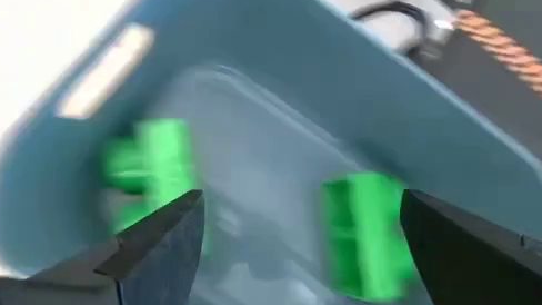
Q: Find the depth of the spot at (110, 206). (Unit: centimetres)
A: About 18.0 centimetres.
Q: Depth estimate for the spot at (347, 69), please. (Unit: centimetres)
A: Roughly 17.0 centimetres from the viewpoint.
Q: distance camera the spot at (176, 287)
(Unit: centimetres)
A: About 8.3 centimetres.
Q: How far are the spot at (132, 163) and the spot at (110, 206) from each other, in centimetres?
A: Somewhere around 3.0 centimetres.
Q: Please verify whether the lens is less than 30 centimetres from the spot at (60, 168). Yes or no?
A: Yes.
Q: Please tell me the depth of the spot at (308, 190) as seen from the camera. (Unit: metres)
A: Approximately 0.208 metres.
